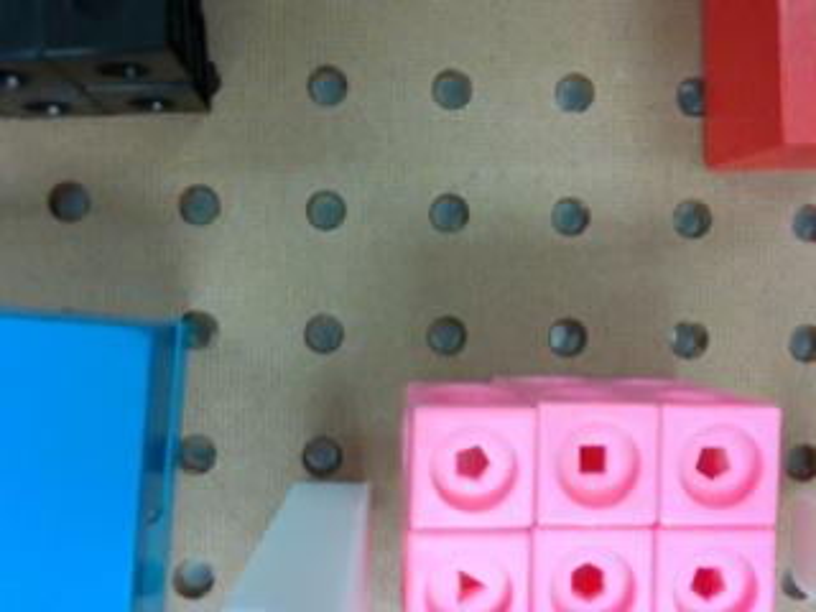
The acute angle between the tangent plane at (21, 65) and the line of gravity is 2°.
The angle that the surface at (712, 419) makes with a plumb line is 79°.
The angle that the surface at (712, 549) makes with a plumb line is 79°.
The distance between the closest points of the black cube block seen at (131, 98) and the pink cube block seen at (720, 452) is 3.8 in.
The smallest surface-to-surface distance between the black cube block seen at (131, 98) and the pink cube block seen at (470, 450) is 2.6 in.
